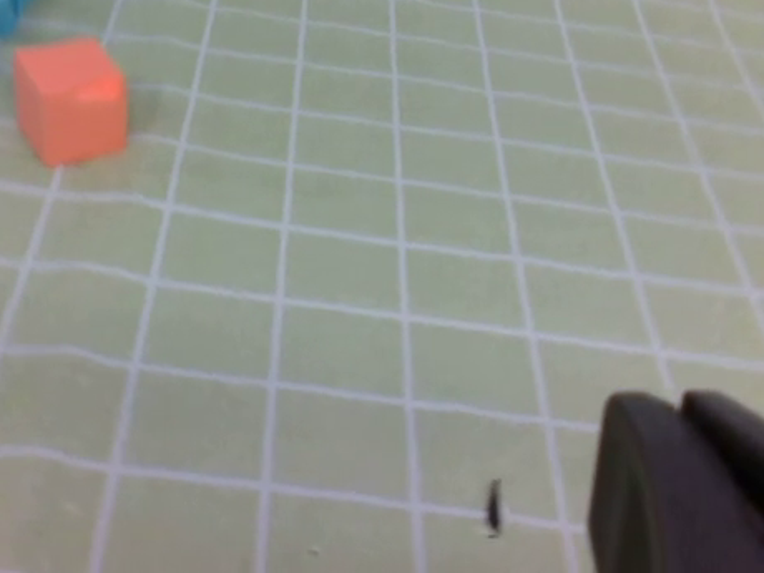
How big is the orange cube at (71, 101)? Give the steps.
Real span: about 4.9 cm
Edges: (62, 42), (82, 162)
Apparent span = sqrt((82 - 62)^2 + (162 - 42)^2) = 122 px
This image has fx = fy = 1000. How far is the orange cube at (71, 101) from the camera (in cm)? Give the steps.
Distance from the camera = focal length * real span / apparent span = 1000 * 4.9 / 122 = 40.2 cm
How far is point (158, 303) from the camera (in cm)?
36.2
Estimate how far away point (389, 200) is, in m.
0.42
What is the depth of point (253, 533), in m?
0.30
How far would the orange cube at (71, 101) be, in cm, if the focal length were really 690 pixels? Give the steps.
Distance from the camera = focal length * real span / apparent span = 690 * 4.9 / 122 = 27.7 cm
